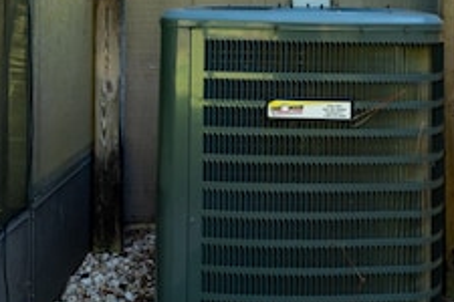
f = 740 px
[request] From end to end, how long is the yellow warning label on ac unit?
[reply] 0.7 ft
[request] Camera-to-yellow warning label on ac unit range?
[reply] 5.9 ft
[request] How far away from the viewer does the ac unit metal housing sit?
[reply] 6.0 ft
